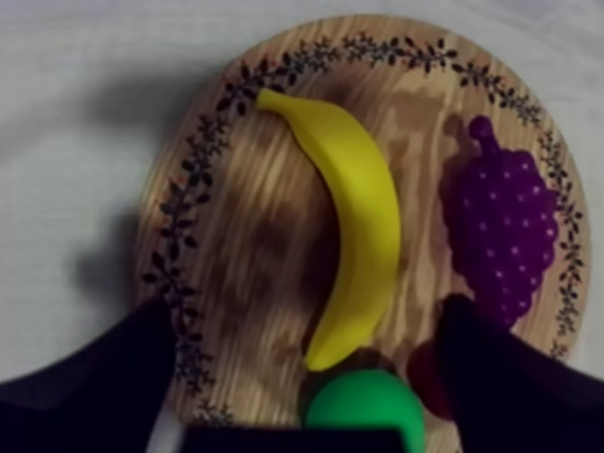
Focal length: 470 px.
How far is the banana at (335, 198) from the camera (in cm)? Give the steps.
Real size ≈ 12.7 cm
Edges: (316, 100), (363, 343)
Size in pixels = √((363 − 316)² + (343 − 100)²) = 248 px
Distance = focal length × real size ÷ size in pixels = 470 × 12.7 ÷ 248 = 24.1 cm
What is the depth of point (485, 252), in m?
0.25
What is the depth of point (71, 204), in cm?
21.7
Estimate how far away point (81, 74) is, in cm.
21.5
